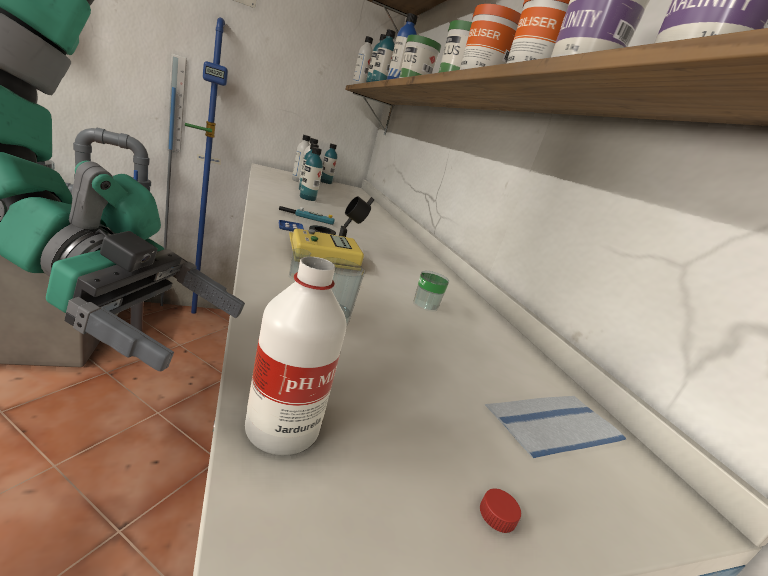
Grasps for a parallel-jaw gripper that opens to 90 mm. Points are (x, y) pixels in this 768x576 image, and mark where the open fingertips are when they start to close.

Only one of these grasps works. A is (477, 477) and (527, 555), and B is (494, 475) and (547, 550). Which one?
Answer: A

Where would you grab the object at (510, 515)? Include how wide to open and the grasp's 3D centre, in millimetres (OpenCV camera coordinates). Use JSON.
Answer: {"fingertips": [[472, 493], [526, 534]], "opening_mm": 60, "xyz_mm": [116, 229, 390]}

